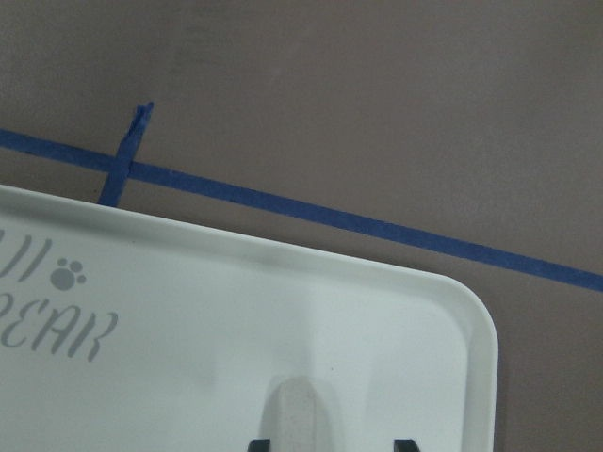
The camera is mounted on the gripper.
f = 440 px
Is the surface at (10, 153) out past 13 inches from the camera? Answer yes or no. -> No
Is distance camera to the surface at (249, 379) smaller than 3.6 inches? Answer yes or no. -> No
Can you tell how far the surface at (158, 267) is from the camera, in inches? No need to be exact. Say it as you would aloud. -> Nine inches
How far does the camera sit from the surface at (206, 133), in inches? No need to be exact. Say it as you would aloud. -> Nine inches
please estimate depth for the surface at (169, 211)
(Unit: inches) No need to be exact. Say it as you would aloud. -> Nine inches
